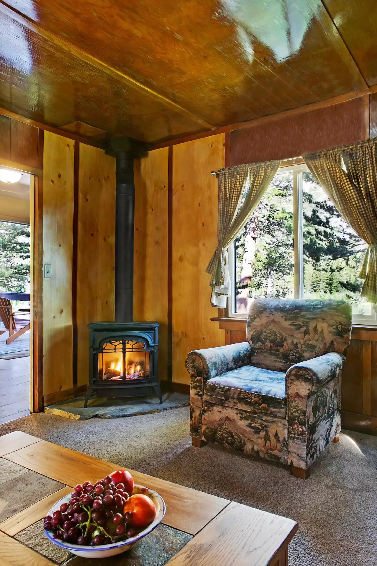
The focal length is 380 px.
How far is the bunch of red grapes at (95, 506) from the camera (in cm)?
99.6
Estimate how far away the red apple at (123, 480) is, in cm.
113.9
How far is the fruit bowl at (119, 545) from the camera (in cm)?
95.0
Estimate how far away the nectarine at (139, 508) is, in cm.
103.7
